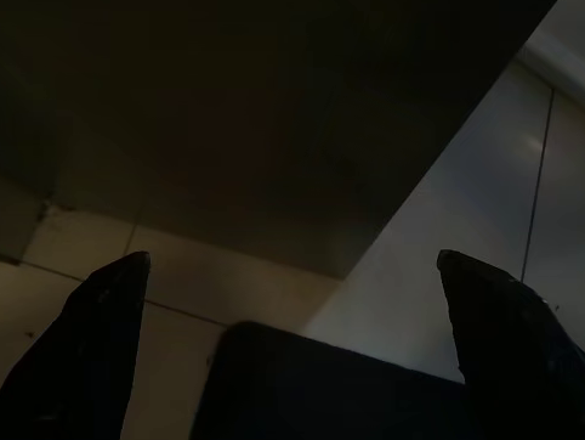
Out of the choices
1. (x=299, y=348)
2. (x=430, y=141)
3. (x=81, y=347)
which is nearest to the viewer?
(x=81, y=347)

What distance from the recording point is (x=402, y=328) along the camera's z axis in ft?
2.403

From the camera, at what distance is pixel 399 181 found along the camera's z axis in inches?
13.34

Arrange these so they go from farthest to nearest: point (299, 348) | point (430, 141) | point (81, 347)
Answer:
point (299, 348) → point (430, 141) → point (81, 347)

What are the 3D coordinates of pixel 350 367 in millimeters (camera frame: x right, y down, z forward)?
(84, 216, 715)

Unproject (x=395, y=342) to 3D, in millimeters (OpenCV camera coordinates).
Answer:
(151, 181, 726)

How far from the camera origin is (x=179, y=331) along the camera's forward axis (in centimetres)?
73.1

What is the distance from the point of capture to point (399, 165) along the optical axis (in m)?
0.315

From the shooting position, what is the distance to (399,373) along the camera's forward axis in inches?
28.06

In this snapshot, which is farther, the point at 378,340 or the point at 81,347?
the point at 378,340

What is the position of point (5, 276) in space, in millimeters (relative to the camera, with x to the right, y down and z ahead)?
(-465, 91, 758)

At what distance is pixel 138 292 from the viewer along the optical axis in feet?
0.336

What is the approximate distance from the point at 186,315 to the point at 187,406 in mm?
132

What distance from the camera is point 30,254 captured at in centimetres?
76.6

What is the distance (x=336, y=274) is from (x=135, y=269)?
61.4cm

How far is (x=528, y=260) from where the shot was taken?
2.571 feet

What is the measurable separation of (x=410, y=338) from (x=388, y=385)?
76 millimetres

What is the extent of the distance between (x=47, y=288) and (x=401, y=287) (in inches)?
21.85

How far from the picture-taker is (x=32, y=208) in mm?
748

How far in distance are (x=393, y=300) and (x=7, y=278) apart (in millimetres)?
613

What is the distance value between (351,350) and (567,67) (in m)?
0.612

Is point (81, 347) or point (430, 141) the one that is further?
point (430, 141)

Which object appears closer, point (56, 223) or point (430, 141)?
point (430, 141)
